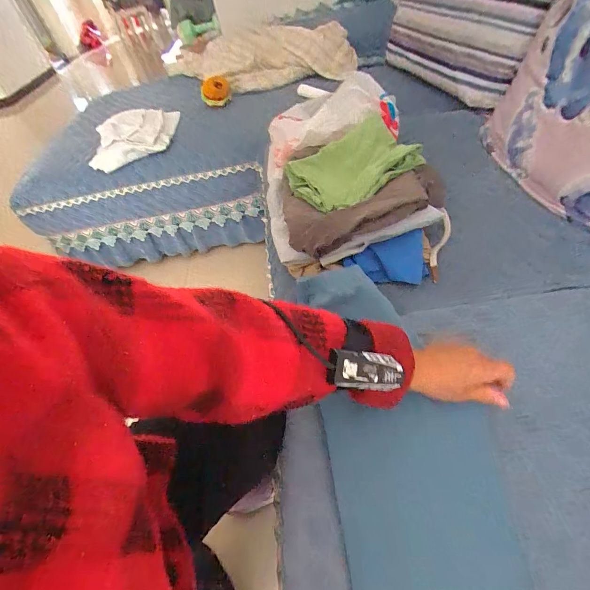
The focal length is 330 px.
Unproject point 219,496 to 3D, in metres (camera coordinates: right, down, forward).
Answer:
(-0.124, 0.329, 0.533)

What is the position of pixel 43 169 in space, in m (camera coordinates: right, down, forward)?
(-0.765, -0.382, 0.994)

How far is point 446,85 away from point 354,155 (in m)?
0.628

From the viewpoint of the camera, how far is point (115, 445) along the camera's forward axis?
8.22 inches

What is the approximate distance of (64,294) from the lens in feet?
0.607

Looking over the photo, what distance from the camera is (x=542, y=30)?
2.498 feet

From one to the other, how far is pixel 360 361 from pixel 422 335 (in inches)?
8.83

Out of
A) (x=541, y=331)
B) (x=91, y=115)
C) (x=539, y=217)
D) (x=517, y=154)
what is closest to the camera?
(x=541, y=331)

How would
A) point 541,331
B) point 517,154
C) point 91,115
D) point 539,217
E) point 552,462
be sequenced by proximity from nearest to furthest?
point 552,462 < point 541,331 < point 539,217 < point 517,154 < point 91,115

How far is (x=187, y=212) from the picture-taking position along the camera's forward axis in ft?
3.630

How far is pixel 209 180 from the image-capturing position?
1022 mm

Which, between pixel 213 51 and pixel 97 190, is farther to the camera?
pixel 213 51

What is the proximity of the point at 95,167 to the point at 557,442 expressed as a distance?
120.1 cm

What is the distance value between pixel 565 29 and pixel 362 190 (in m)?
0.552

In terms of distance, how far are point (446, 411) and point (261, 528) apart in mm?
504

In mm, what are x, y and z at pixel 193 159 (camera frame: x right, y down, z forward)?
(-308, -408, 989)

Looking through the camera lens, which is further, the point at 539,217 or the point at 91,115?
the point at 91,115

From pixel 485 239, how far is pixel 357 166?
0.290 meters

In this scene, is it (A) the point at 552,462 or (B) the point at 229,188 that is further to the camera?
(B) the point at 229,188

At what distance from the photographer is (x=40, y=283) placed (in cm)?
17.8

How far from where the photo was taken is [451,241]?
0.615 m

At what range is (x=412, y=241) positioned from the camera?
547mm

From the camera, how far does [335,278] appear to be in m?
0.477
